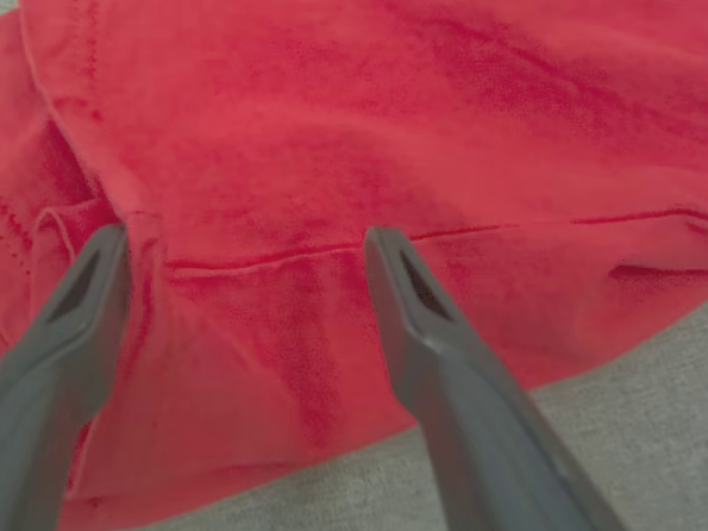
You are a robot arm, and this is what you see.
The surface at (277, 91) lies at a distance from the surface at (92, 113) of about 2 in.
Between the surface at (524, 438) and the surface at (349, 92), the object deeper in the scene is the surface at (349, 92).
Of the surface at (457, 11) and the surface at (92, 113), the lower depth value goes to the surface at (92, 113).
